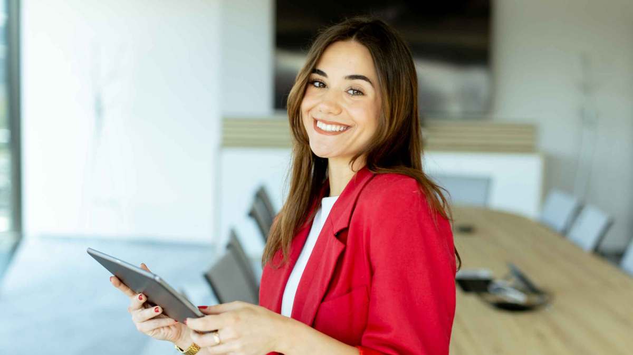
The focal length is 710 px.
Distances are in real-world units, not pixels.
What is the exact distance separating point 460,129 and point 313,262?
5592 mm

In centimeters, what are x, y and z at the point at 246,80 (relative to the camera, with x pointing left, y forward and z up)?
(69, 703, 96)

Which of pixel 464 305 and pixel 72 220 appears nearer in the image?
pixel 464 305

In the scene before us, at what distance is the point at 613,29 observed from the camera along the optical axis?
6871 mm

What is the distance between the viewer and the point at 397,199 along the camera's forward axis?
4.20 feet

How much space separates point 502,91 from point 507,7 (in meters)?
0.81

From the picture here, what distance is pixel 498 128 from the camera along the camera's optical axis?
6789 mm

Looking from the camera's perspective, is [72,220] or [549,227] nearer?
[549,227]

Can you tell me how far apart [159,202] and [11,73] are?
1.86 meters

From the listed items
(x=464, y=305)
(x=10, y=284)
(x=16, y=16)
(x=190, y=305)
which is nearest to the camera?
(x=190, y=305)

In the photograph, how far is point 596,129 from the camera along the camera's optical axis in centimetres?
698

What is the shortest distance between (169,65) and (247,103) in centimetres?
84

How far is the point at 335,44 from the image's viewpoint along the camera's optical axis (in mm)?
1492

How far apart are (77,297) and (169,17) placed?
2.95 m

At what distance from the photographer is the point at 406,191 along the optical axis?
1.29 m

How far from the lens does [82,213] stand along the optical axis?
718cm

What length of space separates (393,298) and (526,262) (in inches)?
94.5

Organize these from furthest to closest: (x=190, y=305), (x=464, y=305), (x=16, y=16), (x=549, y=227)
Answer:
1. (x=16, y=16)
2. (x=549, y=227)
3. (x=464, y=305)
4. (x=190, y=305)

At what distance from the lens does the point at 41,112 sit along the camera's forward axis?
705cm

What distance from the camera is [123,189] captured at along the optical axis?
7.16m

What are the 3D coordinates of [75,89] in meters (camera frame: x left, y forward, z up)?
(2.36, 7.00, 0.86)

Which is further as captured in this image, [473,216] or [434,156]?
[434,156]

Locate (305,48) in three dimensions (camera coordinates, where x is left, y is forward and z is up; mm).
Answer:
(31, 1948, 351)
